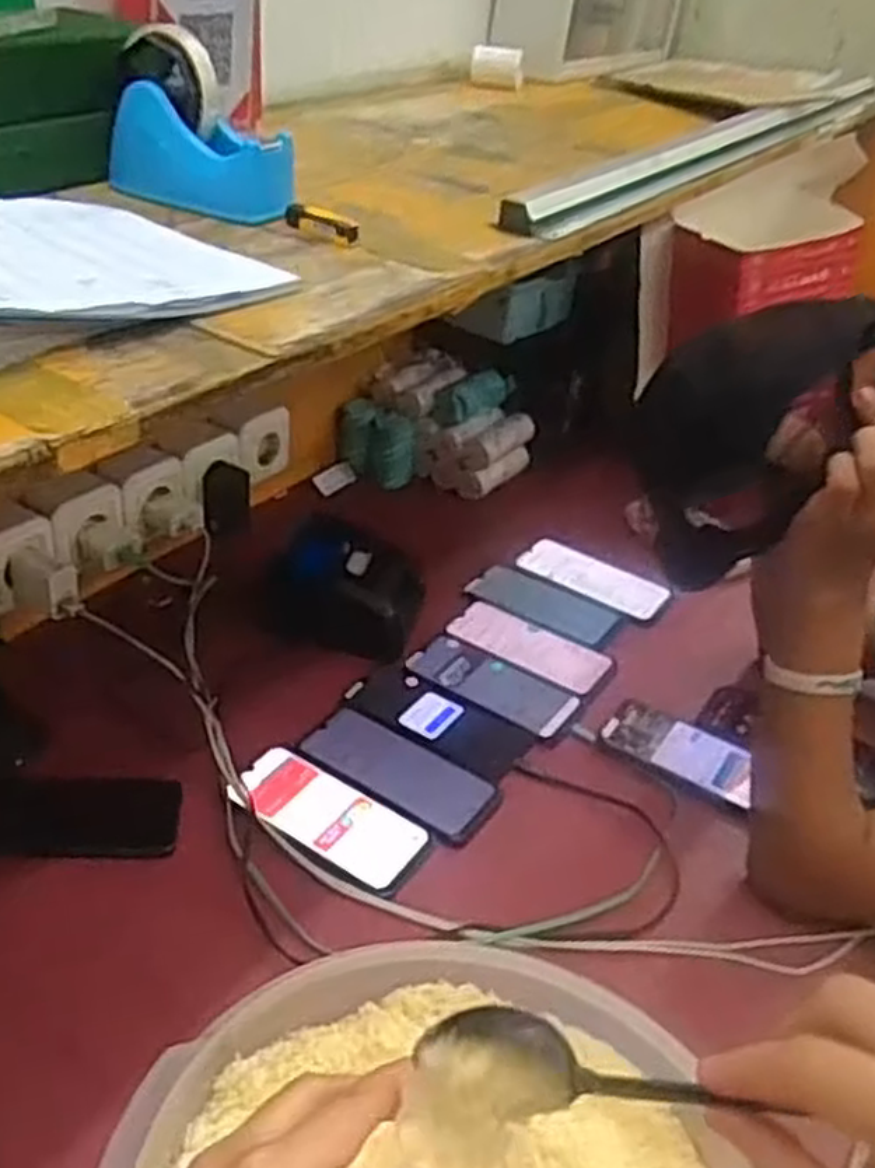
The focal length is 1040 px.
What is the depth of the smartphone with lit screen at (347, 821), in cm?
83.5
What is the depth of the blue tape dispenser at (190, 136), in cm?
74.0
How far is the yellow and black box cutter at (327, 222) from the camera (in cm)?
72.1
